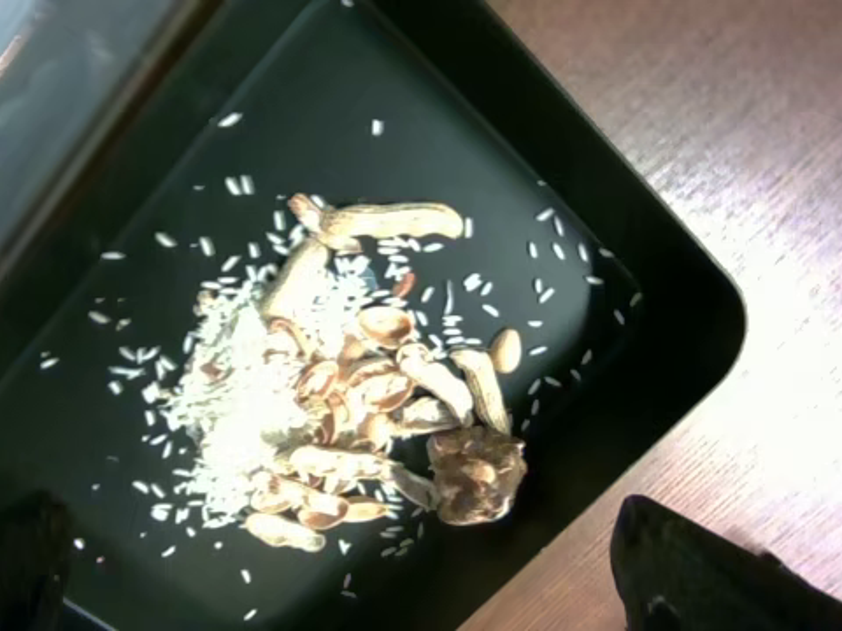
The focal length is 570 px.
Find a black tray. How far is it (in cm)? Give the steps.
Position in the image: (318, 67)
Edge pixels: (66, 210), (518, 569)
Span in pixels = √((518 - 66)² + (569 - 210)²) = 577 px
Actual span ≈ 19.7 cm
Depth = focal length · actual span / span in pixels = 570 · 19.7 / 577 = 19.5 cm
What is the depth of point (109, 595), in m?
0.23
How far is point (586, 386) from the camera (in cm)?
22.2
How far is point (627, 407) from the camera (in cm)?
20.5
